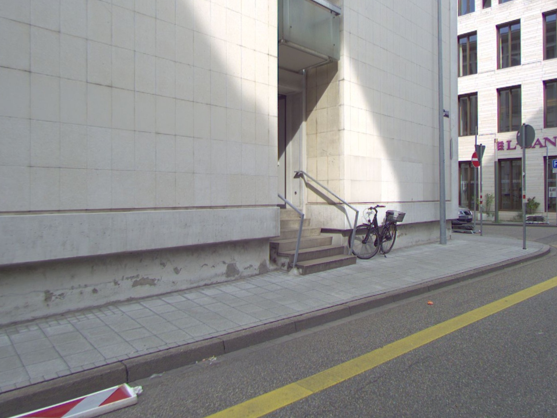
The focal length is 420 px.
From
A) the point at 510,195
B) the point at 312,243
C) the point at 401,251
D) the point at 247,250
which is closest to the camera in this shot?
the point at 247,250

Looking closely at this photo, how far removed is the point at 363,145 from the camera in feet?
30.3

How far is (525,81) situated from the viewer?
2371 centimetres

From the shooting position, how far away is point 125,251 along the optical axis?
551cm

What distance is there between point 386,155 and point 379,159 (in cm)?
33

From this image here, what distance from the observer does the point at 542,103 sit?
23179mm

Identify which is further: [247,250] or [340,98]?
[340,98]

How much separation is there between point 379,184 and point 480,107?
19267 mm

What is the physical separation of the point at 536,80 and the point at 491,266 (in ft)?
64.6

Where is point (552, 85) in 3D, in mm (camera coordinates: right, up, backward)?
(15894, 6918, -24199)

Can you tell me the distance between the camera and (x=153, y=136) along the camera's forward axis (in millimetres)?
5654

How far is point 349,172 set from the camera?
29.1 feet

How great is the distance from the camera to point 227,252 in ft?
22.2

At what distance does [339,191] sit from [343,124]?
1.37 metres

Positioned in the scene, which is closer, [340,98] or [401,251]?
[340,98]

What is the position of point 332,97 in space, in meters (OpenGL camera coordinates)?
(1.16, 2.30, -8.92)

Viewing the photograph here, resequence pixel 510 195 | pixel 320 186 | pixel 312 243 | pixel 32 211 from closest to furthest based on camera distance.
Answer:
pixel 32 211
pixel 312 243
pixel 320 186
pixel 510 195

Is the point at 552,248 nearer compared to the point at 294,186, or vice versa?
the point at 294,186

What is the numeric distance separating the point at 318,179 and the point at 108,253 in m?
5.07

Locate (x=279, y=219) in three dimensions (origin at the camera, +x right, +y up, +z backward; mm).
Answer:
(21, -200, -8472)

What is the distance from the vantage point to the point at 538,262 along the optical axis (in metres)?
9.33

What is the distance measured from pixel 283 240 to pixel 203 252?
5.76 ft

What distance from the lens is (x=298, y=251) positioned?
750 centimetres
